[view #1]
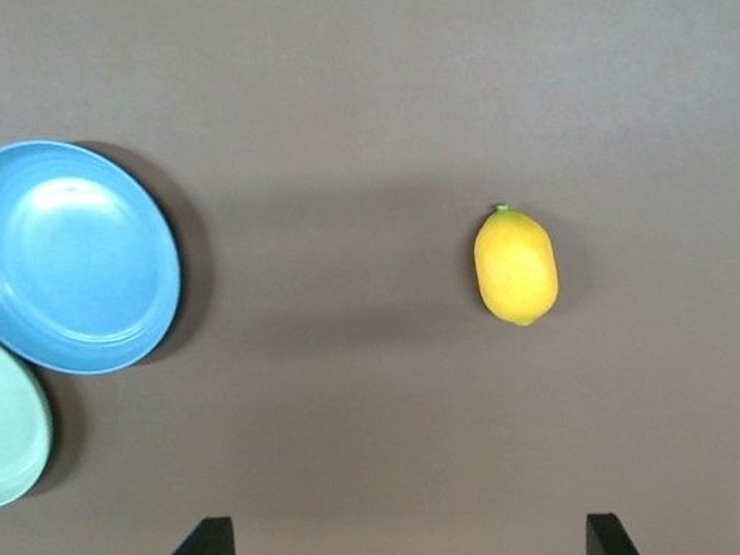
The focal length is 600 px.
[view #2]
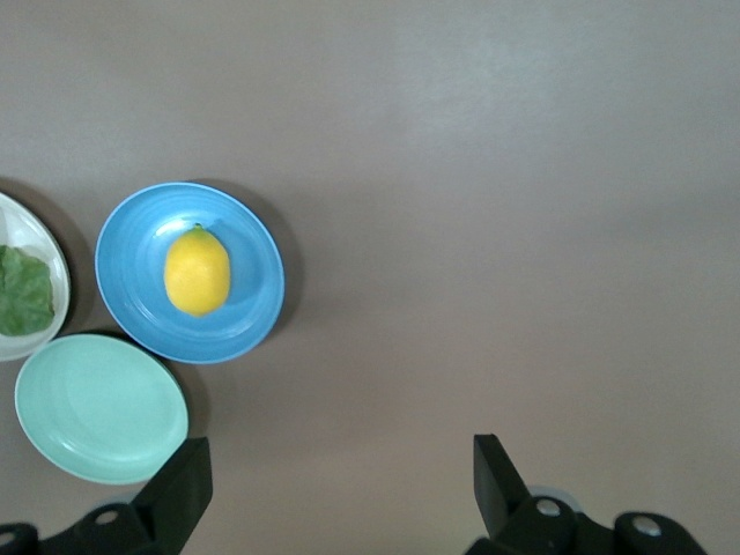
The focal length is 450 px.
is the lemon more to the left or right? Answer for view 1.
right
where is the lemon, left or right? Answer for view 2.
left
